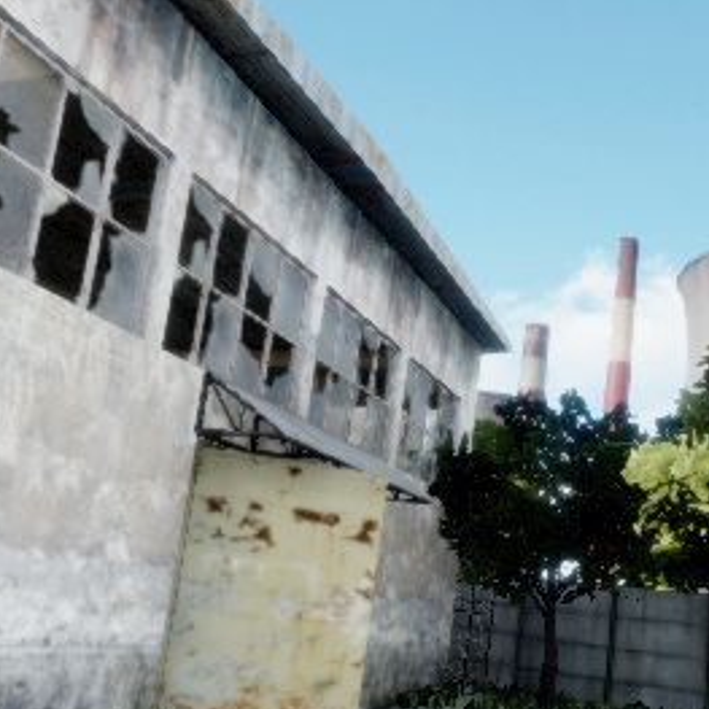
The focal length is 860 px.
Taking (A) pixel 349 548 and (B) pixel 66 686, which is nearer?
(B) pixel 66 686

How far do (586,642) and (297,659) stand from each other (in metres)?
15.4

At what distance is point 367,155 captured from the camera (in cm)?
1641

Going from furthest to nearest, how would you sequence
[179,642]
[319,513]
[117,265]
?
[117,265]
[319,513]
[179,642]

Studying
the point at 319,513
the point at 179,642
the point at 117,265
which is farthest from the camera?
the point at 117,265

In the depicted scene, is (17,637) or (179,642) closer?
(17,637)

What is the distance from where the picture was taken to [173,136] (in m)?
12.7

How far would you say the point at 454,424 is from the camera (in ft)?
75.3

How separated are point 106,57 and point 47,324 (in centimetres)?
346

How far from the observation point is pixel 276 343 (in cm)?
2745

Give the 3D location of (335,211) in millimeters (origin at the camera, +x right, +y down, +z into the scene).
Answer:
(-254, -2569, 16822)

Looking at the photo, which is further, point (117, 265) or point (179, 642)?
point (117, 265)

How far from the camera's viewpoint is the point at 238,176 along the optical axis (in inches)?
551

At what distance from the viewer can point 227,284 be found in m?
23.3

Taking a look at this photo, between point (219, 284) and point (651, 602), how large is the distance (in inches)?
604

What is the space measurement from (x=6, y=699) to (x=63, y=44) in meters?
7.47

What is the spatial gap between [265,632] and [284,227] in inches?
265

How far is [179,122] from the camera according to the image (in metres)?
12.8

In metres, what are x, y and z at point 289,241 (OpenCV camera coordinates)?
(-1.01, -1.83, 15.33)

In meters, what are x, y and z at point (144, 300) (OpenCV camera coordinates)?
(-2.74, -0.64, 12.18)

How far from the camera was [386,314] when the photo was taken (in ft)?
61.8

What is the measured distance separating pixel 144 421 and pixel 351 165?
6893mm

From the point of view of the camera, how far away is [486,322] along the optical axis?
22.8 metres
